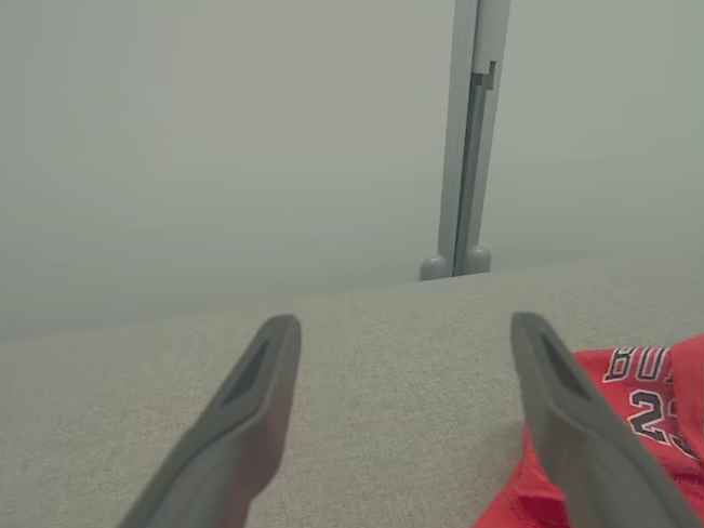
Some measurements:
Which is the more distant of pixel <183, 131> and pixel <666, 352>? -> Pixel <183, 131> is the farther one.
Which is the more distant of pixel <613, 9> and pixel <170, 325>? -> Pixel <613, 9> is the farther one.
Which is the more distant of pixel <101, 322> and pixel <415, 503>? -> Pixel <101, 322> is the farther one.
